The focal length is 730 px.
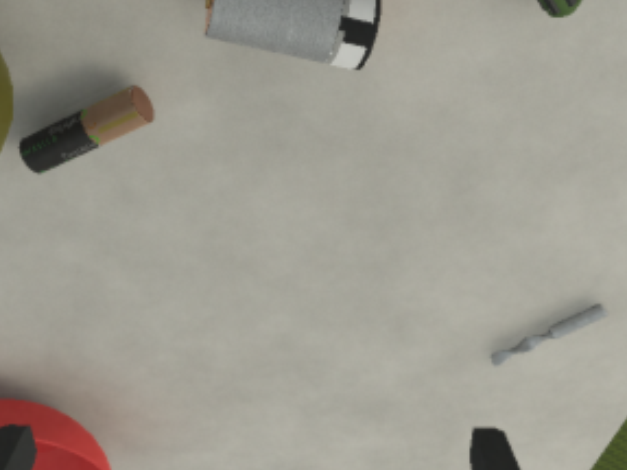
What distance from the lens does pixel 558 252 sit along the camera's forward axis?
343mm

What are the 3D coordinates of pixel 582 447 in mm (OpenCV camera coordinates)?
(181, 143, 497)

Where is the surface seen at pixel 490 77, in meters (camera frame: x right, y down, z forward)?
(0.064, -0.057, 0.267)

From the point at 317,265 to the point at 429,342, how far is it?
0.090 meters

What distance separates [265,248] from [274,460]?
21.4 centimetres

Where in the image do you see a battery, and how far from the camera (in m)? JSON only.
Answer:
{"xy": [291, 12], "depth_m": 0.215}

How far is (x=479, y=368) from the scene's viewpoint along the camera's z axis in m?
0.415

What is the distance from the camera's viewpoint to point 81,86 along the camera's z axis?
0.260 meters

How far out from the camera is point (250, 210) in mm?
311

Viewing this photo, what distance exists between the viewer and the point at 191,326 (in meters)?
0.370

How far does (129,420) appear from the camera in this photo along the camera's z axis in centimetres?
43.8

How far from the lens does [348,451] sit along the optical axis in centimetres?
48.3

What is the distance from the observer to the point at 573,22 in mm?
252
